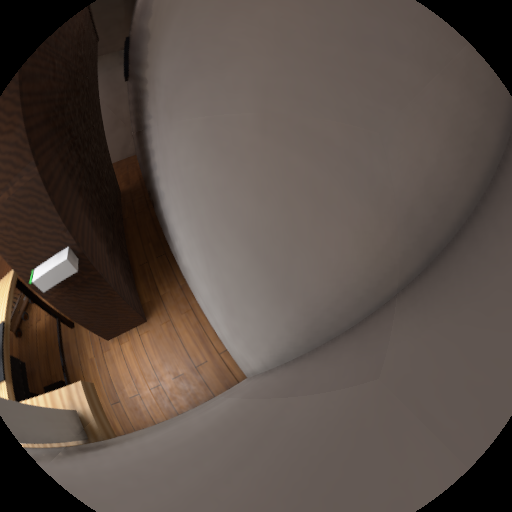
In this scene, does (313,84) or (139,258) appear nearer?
(313,84)

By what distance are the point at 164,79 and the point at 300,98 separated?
324mm

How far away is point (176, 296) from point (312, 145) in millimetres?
1369

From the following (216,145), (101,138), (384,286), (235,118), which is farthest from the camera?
(101,138)

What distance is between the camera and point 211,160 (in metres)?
0.16

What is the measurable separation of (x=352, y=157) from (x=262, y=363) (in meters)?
0.42

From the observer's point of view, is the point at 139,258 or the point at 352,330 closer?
the point at 352,330

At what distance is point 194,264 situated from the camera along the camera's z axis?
1.778 ft

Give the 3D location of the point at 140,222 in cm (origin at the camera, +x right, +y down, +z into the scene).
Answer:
(-127.8, -37.1, 170.9)

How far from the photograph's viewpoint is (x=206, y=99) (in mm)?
121

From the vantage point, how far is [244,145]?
0.11 meters

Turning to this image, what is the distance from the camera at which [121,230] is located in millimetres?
1453

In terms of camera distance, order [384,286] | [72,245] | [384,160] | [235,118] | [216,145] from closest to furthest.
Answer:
[384,160] < [384,286] < [235,118] < [216,145] < [72,245]

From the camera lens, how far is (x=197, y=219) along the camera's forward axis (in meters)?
0.30

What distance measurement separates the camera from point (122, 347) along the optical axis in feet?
3.00

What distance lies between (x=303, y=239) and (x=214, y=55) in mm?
172

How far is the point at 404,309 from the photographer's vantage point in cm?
4.3

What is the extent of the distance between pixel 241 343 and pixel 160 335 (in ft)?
2.92

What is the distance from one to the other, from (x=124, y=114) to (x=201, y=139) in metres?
4.59

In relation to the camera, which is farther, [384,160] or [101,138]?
[101,138]

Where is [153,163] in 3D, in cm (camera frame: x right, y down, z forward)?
(-41.4, -37.4, 58.8)

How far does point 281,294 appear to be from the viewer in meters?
0.16

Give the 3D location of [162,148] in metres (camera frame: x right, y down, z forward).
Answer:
(-0.228, -0.262, 0.349)
